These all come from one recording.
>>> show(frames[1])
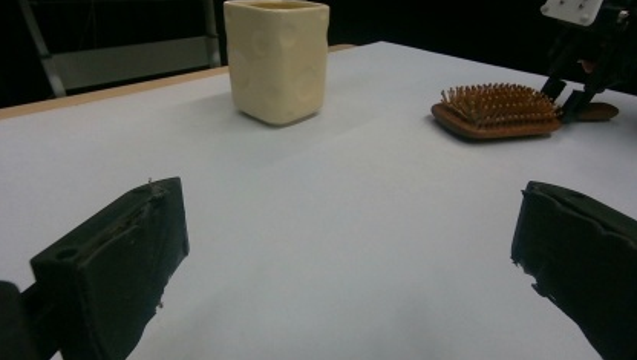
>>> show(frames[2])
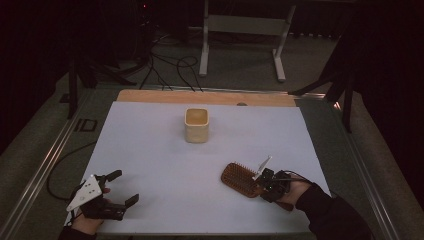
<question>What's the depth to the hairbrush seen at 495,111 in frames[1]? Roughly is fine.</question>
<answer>roughly 332 mm</answer>
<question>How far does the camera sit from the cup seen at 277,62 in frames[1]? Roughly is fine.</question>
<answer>roughly 301 mm</answer>
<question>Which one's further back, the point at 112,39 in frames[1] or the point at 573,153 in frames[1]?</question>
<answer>the point at 112,39 in frames[1]</answer>
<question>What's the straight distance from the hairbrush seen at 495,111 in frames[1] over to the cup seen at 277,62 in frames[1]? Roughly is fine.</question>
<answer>roughly 220 mm</answer>
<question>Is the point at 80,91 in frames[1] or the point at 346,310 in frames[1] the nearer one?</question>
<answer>the point at 346,310 in frames[1]</answer>
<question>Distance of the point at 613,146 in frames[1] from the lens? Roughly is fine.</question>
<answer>roughly 345 mm</answer>
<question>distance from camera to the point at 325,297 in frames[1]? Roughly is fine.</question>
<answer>roughly 174 mm</answer>
